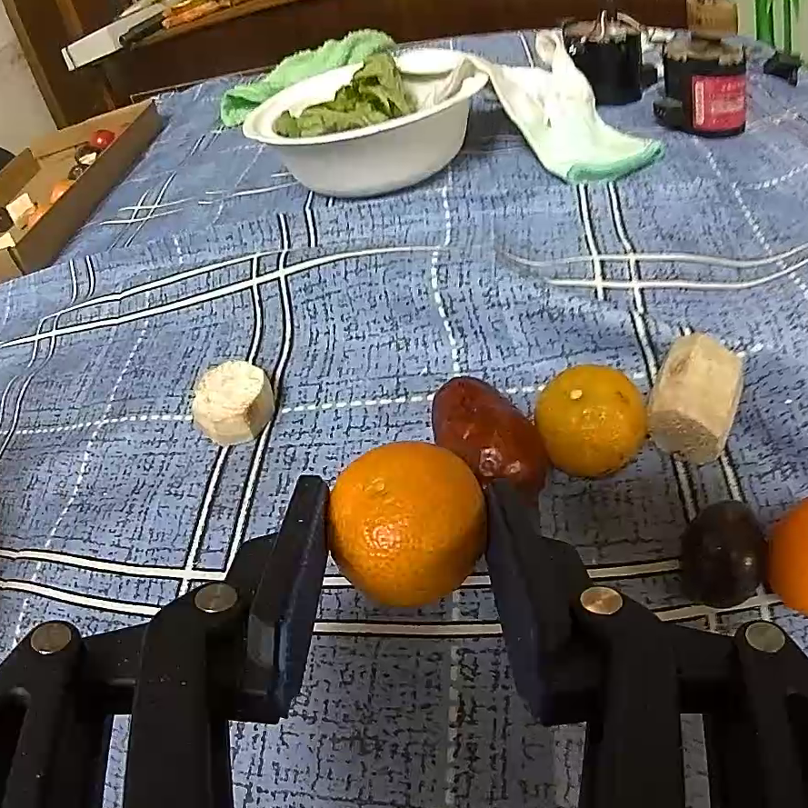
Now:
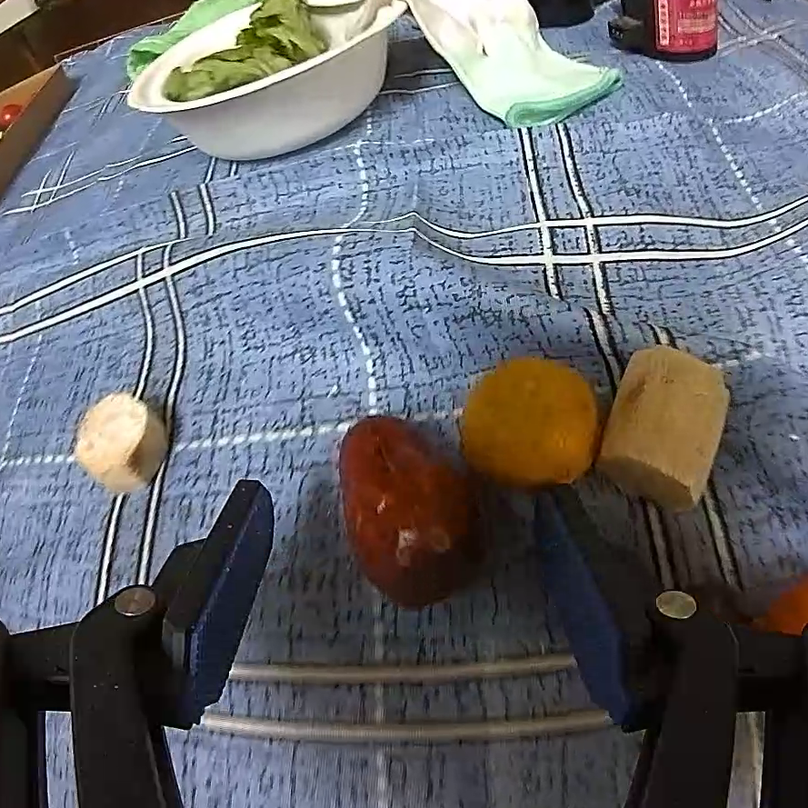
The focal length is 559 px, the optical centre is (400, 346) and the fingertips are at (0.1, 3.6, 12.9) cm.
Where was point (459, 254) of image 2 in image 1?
[529, 274]
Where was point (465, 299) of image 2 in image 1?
[537, 299]
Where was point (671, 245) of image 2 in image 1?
[696, 277]
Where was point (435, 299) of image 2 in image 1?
[513, 298]
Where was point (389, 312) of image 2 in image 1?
[475, 308]
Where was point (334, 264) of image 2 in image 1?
[432, 270]
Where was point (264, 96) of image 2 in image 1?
[365, 142]
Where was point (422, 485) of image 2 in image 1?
[500, 419]
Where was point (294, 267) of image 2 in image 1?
[398, 272]
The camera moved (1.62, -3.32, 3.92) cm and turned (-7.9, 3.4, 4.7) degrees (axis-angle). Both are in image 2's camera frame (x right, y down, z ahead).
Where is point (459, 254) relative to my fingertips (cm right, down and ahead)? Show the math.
In image 1: (529, 274)
Lens distortion: small
Without the rotation = (529, 274) rotated by (7.9, -3.4, -4.7) degrees = (488, 186)
Parallax in y = 186 - 254 = -68 px
Pixels from centre = 186 - 346 = -160 px
Depth = (focal length * move down - pixels from centre * move ahead) / parallax = (559 * (-3.32) - (-160) * 3.92) / (-68) = (-1855.88 - (-627.2)) / (-68) = -1228.68 / (-68) = 18.1 cm
Right of the camera = (x - centre x) * depth / focal length = (459 - 400) * 18.1 / 559 = 1.9 cm
Down from the camera = (y - centre y) * depth / focal length = (254 - 346) * 18.1 / 559 = -3.0 cm
Offset = (right, down, depth) - fingertips = (1.9, -3.0, 18.1) - (0.1, 3.6, 12.9) = (1.8, -6.6, 5.2) cm
Would the fingertips close on that exact spot? no
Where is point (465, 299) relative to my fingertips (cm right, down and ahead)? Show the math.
In image 1: (537, 299)
Lens distortion: small
Without the rotation = (537, 299) rotated by (7.9, -3.4, -4.7) degrees = (497, 211)
Parallax in y = 211 - 299 = -88 px
Pixels from centre = 211 - 346 = -135 px
Depth = (focal length * move down - pixels from centre * move ahead) / parallax = (559 * (-3.32) - (-135) * 3.92) / (-88) = (-1855.88 - (-529.2)) / (-88) = -1326.68 / (-88) = 15.1 cm
Right of the camera = (x - centre x) * depth / focal length = (465 - 400) * 15.1 / 559 = 1.8 cm
Down from the camera = (y - centre y) * depth / focal length = (299 - 346) * 15.1 / 559 = -1.3 cm
Offset = (right, down, depth) - fingertips = (1.8, -1.3, 15.1) - (0.1, 3.6, 12.9) = (1.7, -4.9, 2.2) cm
Would the fingertips close on that exact spot? no
